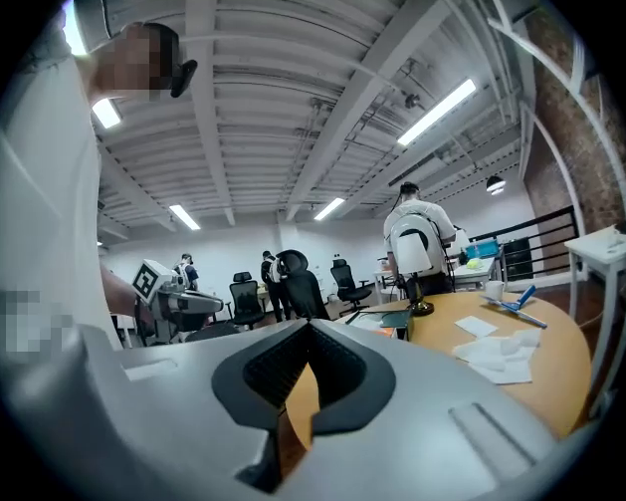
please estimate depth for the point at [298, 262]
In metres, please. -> 1.01 m
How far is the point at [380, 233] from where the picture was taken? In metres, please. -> 6.00 m
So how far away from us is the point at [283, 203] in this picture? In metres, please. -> 3.72 m
